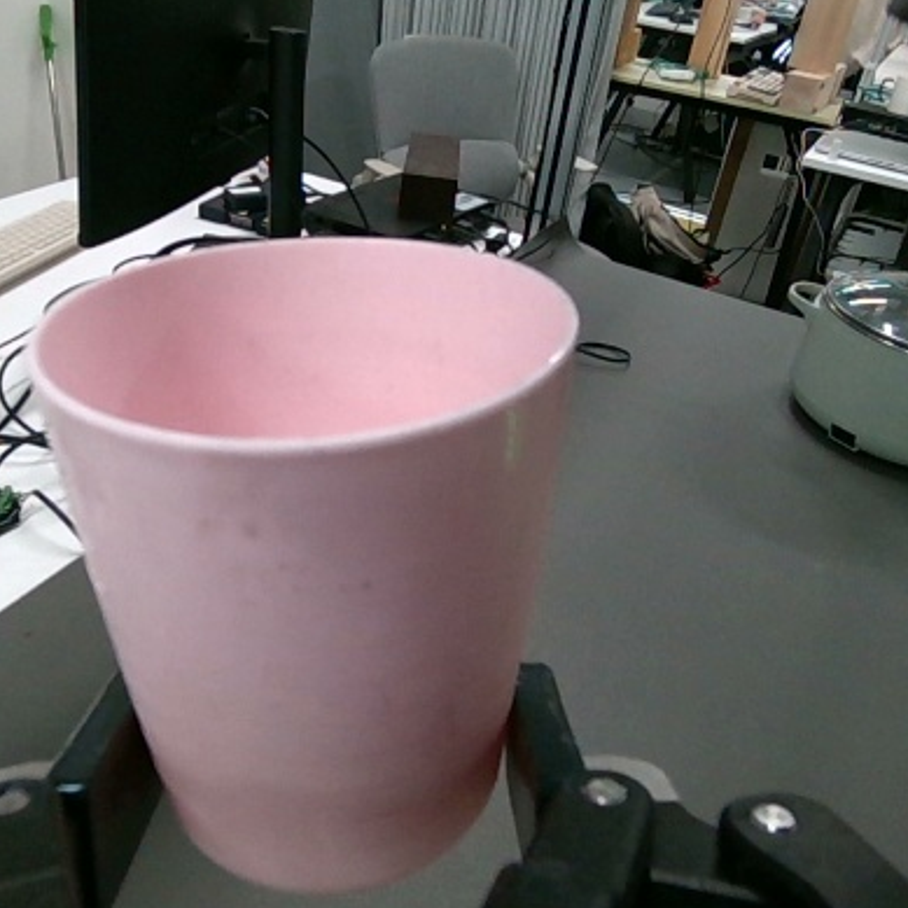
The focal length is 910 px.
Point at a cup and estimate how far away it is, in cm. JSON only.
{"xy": [334, 710], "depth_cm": 10.6}
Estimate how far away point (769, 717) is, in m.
0.645
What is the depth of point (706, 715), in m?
0.641
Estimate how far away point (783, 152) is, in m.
2.623
